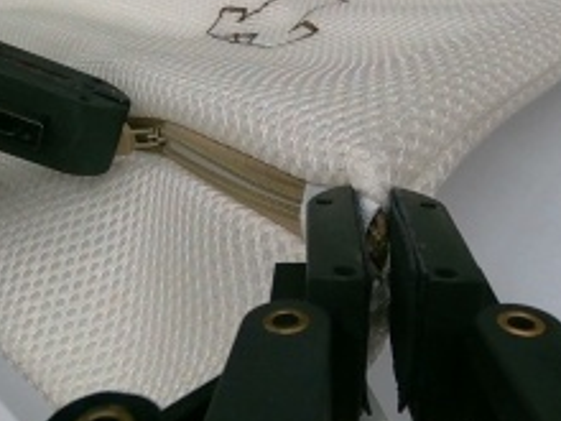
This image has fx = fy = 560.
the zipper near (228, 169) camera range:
145 mm
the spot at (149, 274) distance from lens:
143 mm
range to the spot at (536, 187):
184 mm
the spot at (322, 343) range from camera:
64 mm
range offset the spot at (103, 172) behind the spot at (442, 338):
90 mm
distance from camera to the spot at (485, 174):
190 mm
